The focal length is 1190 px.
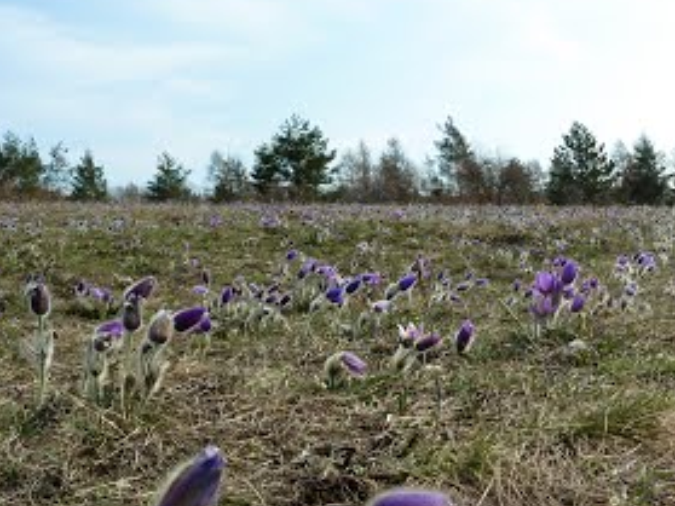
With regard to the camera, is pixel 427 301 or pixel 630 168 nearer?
pixel 427 301

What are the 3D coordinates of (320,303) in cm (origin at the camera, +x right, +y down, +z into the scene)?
(-9, 23, 540)

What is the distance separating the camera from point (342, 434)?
115 inches

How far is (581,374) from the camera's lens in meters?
3.81

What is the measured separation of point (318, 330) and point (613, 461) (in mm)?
2454

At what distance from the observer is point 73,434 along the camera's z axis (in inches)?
113

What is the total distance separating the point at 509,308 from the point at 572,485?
2970 millimetres

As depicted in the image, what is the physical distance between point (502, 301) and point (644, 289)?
1.10 meters

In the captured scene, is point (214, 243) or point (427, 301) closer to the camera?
point (427, 301)

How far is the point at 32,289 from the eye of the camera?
9.75ft

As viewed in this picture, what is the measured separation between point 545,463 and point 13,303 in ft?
17.7

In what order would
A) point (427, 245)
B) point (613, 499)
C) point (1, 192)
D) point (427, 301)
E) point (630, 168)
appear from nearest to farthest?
point (613, 499)
point (427, 301)
point (427, 245)
point (1, 192)
point (630, 168)

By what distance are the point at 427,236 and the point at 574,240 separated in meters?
1.35

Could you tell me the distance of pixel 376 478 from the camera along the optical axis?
2.65 m

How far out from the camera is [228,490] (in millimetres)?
2566

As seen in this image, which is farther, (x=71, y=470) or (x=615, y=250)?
(x=615, y=250)

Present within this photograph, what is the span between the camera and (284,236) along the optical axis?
37.2 feet

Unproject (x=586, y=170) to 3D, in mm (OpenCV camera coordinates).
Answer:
(8365, -2851, 43361)

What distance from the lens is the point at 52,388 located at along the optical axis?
10.6ft

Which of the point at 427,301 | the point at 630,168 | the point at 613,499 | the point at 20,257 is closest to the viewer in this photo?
the point at 613,499

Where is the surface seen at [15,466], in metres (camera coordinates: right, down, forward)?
(-0.75, 0.50, 2.69)

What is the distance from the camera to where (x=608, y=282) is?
8.17 meters

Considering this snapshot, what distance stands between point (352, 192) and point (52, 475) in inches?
1409
